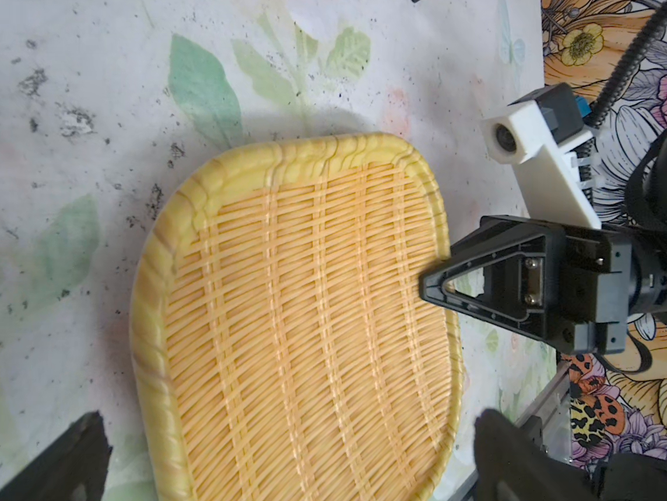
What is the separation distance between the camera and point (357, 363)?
0.232 meters

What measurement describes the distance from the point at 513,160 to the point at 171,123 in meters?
0.213

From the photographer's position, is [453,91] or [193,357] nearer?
[193,357]

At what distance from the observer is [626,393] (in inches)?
26.41

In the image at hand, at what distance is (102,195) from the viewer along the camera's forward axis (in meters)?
0.129

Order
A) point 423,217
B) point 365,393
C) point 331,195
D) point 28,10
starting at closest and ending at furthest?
point 28,10
point 331,195
point 365,393
point 423,217

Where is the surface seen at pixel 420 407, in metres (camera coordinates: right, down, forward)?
(0.054, 0.093, 0.270)

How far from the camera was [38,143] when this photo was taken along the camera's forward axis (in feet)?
0.370

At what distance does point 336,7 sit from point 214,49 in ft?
0.332

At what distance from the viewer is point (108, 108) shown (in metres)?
0.129

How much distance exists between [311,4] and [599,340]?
24.1 cm

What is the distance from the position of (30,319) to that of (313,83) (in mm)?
167

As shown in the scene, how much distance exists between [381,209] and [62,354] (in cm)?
17.2

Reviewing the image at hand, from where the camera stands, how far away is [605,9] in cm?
64.5

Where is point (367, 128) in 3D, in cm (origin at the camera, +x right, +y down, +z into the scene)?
(2.0, -7.5, 25.3)

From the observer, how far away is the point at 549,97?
0.245m

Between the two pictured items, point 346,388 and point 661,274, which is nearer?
point 346,388

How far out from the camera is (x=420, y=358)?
0.270 m

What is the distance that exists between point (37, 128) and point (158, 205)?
0.046 meters

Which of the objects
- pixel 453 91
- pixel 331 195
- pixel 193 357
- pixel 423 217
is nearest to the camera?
pixel 193 357

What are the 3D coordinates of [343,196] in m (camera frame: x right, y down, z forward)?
(0.004, -0.028, 0.216)

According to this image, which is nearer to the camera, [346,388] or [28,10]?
[28,10]

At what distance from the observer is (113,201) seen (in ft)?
0.432
